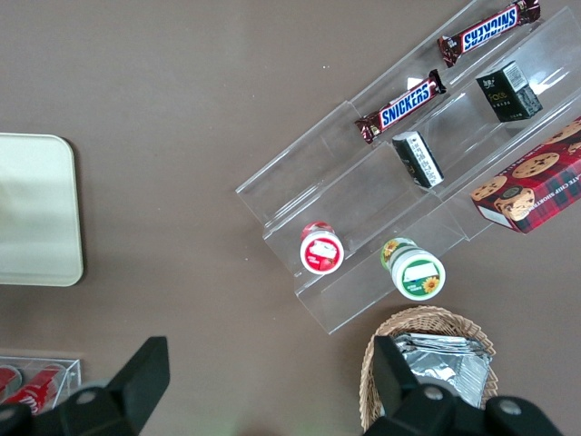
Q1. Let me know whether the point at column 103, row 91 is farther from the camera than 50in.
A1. No

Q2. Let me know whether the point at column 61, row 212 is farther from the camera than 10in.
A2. Yes

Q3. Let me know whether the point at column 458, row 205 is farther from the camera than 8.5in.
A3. Yes

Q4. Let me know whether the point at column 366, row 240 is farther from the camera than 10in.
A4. Yes

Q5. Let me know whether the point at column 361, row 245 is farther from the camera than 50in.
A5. No

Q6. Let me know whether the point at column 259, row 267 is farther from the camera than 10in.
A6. Yes

